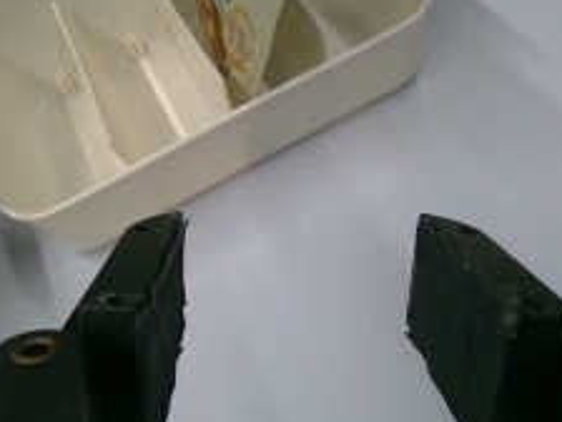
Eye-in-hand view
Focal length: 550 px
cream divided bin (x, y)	(x=31, y=18)
